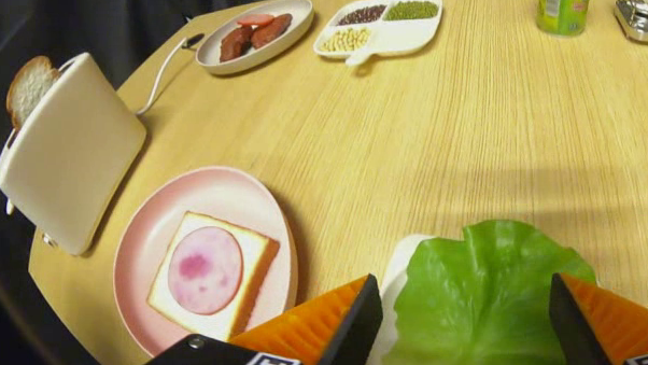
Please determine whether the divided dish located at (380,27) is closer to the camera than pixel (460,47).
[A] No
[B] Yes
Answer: [A]
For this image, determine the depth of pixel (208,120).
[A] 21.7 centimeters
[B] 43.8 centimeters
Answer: [B]
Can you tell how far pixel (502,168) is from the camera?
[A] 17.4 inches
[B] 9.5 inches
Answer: [B]
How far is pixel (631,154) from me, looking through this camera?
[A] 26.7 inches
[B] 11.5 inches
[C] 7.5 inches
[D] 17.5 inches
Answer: [C]
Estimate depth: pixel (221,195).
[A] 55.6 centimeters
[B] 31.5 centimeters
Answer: [B]
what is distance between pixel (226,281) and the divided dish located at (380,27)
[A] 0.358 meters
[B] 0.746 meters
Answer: [A]
